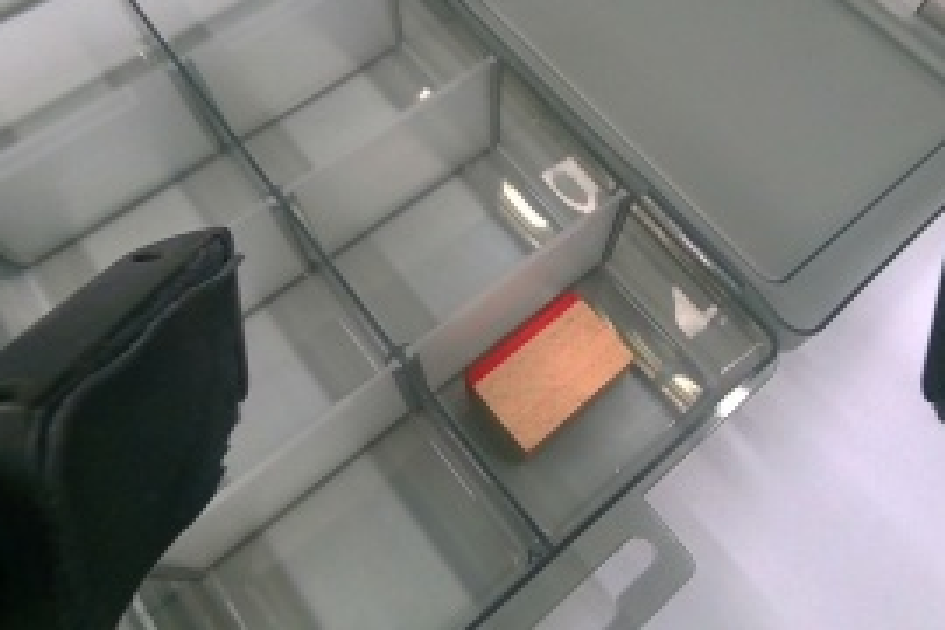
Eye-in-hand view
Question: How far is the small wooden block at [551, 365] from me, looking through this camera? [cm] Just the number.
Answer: 18.3

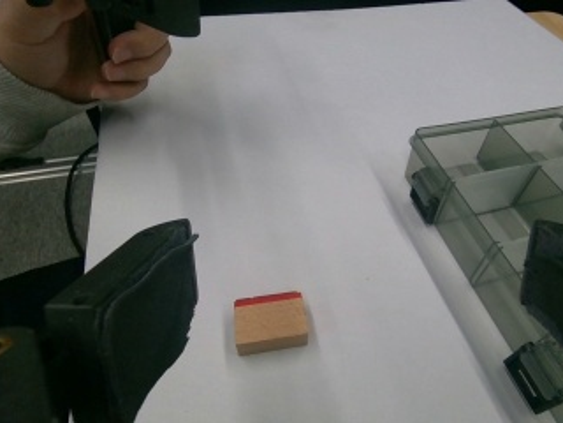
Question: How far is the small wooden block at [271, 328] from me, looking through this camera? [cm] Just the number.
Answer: 18.7

